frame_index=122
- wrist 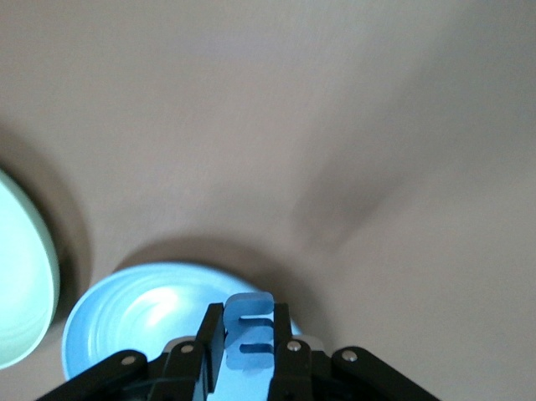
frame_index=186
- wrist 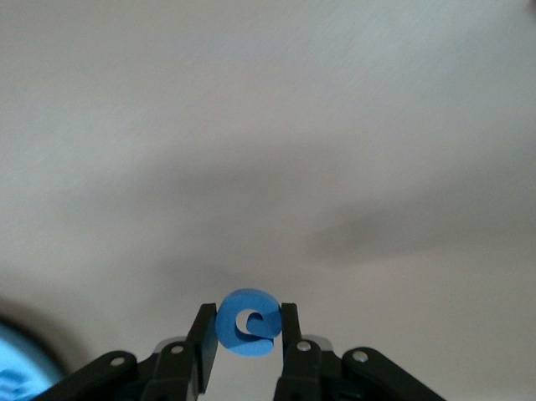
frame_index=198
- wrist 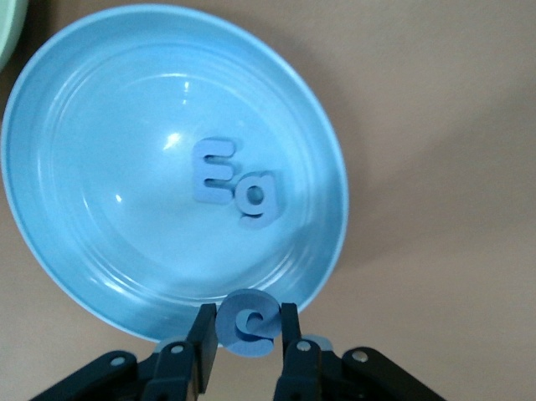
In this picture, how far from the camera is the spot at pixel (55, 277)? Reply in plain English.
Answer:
It's roughly 20.7 cm from the lens.
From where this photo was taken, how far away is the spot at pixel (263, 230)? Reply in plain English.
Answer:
The camera is 19.8 cm from the spot at pixel (263, 230).
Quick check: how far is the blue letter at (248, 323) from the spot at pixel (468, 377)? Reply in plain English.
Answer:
approx 18.8 cm
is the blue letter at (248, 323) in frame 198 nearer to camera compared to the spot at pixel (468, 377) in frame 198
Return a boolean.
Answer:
True
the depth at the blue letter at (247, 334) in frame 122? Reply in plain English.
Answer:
Looks like 14.3 cm.
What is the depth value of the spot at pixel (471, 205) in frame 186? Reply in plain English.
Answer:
21.1 cm from the camera.
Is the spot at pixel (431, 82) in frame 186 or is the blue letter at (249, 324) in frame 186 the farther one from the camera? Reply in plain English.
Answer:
The more distant is the spot at pixel (431, 82) in frame 186.
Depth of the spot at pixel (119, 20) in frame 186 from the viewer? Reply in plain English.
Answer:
The spot at pixel (119, 20) in frame 186 sits about 19.8 cm away.
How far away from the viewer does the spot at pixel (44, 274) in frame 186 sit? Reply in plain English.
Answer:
Roughly 25.6 cm.
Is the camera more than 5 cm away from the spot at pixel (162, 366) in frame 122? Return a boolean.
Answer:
True
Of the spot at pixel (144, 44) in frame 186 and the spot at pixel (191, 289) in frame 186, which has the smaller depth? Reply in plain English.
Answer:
Looks like the spot at pixel (144, 44) in frame 186.
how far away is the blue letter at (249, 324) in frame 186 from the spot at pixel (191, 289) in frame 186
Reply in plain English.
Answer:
I'd say 11.5 cm.
